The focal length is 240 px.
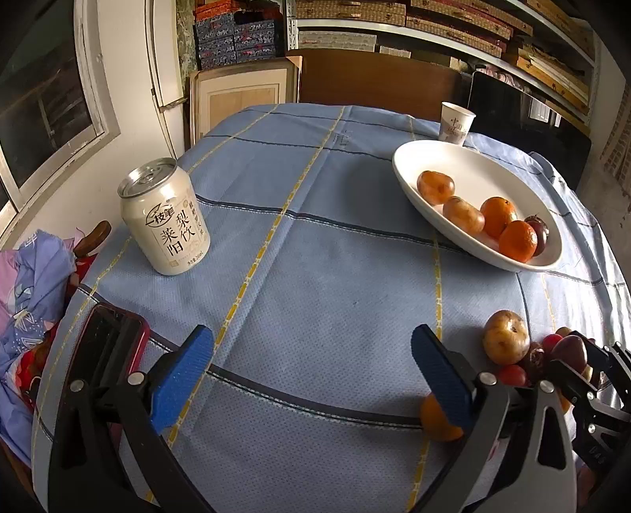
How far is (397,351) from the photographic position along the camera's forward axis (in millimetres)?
155

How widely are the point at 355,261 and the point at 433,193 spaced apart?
11.5 centimetres

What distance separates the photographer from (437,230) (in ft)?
0.766

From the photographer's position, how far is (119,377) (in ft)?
0.397

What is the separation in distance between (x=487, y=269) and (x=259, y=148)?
0.350 m

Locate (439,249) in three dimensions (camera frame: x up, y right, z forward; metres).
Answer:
(0.007, 0.122, 0.217)

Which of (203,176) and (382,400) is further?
(203,176)

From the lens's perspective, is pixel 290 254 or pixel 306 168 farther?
pixel 306 168

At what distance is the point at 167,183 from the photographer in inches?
5.70

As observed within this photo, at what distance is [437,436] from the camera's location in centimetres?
9.9

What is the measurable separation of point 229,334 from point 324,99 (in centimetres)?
125.5

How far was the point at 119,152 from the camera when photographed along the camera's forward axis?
0.803 meters

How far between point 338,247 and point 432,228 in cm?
10.7

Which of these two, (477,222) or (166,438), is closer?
(166,438)

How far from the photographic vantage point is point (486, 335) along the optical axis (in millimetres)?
142

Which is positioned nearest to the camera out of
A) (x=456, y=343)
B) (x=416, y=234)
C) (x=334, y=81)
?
(x=456, y=343)

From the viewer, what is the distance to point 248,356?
153 millimetres

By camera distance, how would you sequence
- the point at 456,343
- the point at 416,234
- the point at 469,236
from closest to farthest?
the point at 456,343
the point at 469,236
the point at 416,234

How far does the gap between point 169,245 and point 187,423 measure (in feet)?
0.437

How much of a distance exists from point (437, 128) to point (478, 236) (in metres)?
0.380

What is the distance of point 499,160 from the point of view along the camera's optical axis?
1.290ft

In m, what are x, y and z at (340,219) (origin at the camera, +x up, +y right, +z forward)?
(0.037, 0.025, 0.241)

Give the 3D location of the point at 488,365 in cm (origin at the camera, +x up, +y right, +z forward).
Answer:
(-8.4, 13.6, 14.1)
